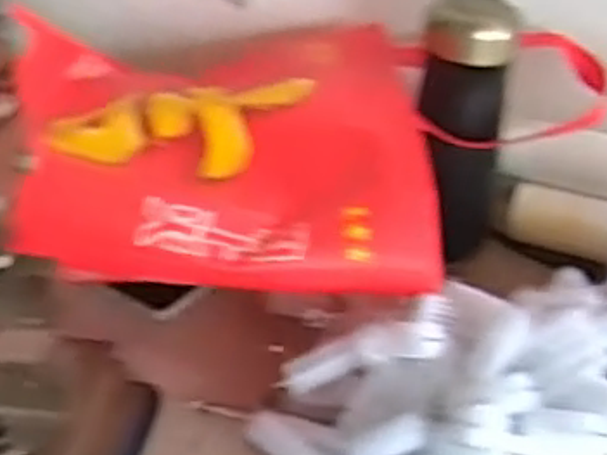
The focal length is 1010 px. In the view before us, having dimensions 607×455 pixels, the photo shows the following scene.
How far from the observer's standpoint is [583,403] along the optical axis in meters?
0.531

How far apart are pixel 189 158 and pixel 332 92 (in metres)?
0.114

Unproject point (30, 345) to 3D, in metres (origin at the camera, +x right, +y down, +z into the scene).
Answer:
(-0.159, 0.069, 0.606)

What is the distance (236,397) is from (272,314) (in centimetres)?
6.4

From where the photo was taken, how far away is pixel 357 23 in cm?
88.2

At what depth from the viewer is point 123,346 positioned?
72.4 cm

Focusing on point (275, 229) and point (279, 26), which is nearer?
point (275, 229)

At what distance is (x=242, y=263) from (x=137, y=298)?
147 mm

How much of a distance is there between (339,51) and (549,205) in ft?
0.695

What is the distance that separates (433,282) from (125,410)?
203mm

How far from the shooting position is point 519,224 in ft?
2.654

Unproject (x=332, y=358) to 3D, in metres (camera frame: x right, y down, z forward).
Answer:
(0.017, 0.077, 0.594)

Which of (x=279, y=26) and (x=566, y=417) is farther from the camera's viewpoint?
(x=279, y=26)

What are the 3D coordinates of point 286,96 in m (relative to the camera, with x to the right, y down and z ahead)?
(-0.013, -0.096, 0.739)

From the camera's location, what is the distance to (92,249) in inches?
23.80

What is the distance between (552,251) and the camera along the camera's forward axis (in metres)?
0.805

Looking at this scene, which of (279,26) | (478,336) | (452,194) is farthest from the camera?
(279,26)

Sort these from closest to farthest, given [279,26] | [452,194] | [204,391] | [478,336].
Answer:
[478,336], [204,391], [452,194], [279,26]

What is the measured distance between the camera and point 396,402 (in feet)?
1.837

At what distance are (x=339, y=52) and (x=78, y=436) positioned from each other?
1.273 ft

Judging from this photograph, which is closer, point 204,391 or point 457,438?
point 457,438

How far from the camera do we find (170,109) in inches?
29.66

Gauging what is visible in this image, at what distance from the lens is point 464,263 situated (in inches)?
32.11
